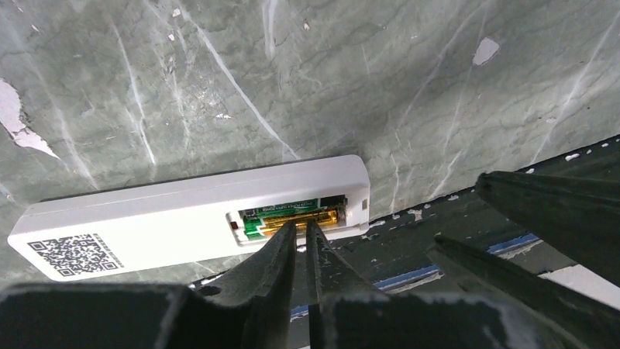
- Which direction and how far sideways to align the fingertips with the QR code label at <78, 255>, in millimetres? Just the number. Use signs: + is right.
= -96
